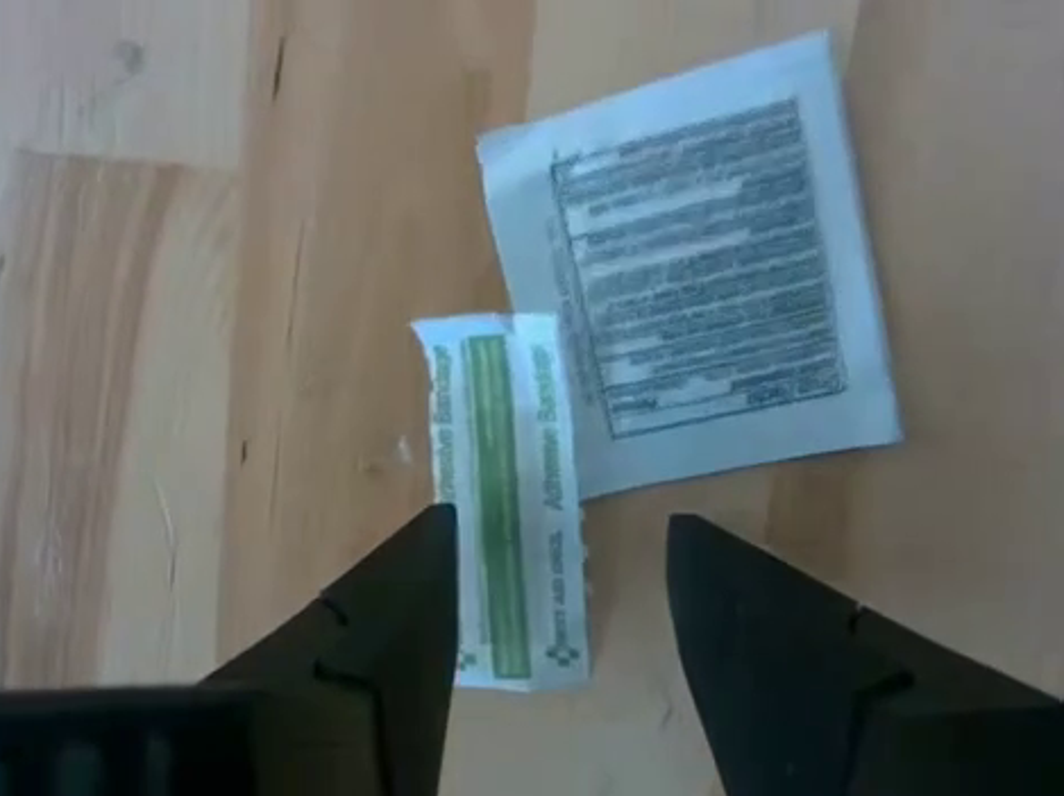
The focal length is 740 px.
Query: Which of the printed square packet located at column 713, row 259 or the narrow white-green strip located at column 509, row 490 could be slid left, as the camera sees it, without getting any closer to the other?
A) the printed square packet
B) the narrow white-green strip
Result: B)
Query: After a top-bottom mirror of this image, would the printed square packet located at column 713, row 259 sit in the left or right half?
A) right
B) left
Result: A)
